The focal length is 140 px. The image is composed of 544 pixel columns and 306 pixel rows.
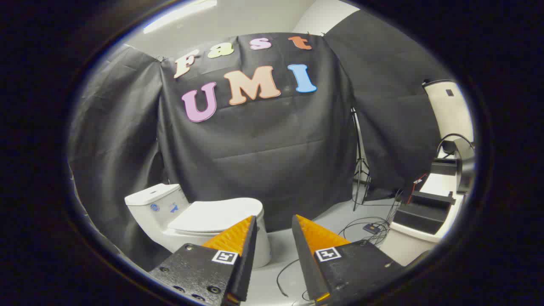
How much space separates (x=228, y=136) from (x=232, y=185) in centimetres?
32.8

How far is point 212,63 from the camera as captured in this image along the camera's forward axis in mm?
713

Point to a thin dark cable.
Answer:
[277, 280]

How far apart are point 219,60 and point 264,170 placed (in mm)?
994

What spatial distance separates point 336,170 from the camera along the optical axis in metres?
0.838

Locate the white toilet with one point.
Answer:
(187, 225)

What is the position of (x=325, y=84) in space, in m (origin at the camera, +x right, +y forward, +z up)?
(0.335, 0.763, 0.556)

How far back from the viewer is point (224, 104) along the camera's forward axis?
0.739 metres

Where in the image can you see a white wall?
(238, 21)

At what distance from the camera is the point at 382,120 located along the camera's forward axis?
633 mm

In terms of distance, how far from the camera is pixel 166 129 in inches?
27.03

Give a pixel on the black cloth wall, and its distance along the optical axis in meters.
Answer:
(263, 162), 0.766 meters

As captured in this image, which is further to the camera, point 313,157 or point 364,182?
point 364,182

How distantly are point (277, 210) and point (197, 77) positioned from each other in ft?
3.895

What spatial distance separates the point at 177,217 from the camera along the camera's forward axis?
0.320 metres

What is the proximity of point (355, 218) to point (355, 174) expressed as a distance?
0.422 metres

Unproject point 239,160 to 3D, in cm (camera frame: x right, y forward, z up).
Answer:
(-20.3, 75.5, -3.3)

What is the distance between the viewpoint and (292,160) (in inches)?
30.69

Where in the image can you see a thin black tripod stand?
[360,165]

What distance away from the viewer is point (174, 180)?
2.272ft

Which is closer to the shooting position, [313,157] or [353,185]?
[313,157]

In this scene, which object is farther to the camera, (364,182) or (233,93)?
(364,182)
